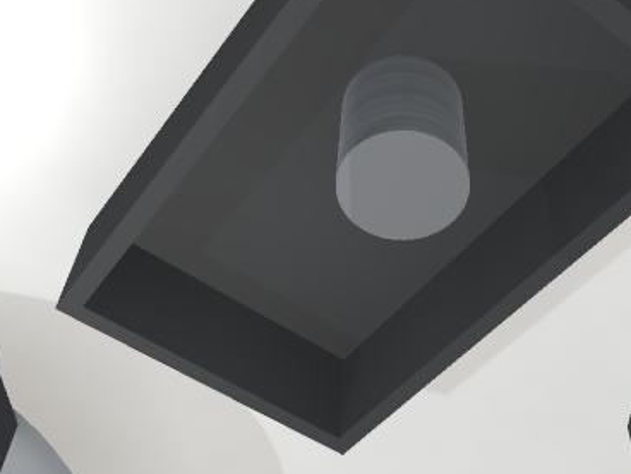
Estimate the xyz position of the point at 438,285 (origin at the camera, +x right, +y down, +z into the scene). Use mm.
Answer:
(34, 14, 268)

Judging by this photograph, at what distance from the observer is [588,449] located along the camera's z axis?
1.047 ft

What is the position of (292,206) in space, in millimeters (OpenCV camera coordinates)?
(-6, -8, 260)

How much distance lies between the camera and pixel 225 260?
0.274 meters

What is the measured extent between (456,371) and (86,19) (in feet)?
0.502

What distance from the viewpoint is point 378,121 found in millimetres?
209

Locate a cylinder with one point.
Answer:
(402, 150)

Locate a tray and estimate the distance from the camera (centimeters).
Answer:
(537, 136), 24.1 centimeters

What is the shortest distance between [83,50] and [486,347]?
14.6 centimetres

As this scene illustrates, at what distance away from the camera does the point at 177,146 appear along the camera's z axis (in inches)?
8.41

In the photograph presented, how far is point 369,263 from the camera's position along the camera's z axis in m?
0.271

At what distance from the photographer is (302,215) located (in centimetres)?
26.2

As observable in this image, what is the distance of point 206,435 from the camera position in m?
0.327

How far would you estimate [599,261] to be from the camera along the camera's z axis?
269 millimetres
